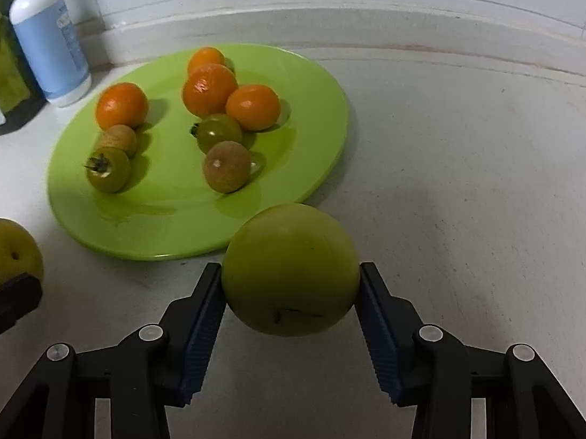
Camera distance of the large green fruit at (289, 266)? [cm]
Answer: About 9.7 cm.
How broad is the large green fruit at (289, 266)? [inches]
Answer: Just about 1.8 in.
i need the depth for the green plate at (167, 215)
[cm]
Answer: Looks like 17.5 cm.
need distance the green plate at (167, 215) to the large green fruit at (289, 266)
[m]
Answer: Just about 0.104 m.
